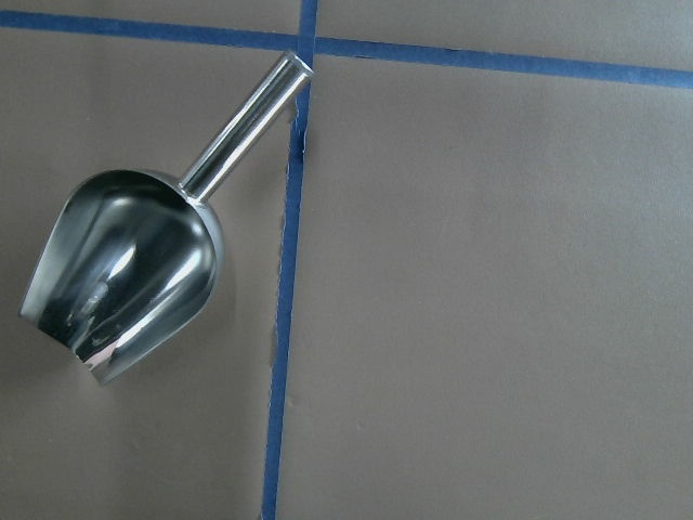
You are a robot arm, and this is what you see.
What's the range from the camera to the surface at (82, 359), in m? 0.317 m.
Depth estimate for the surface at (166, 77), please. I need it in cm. 31.0 cm.
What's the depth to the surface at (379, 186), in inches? 12.5 in.
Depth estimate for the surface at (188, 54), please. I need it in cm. 30.8 cm.
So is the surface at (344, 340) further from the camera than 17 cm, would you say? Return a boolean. True
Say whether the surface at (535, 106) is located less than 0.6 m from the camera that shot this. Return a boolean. True
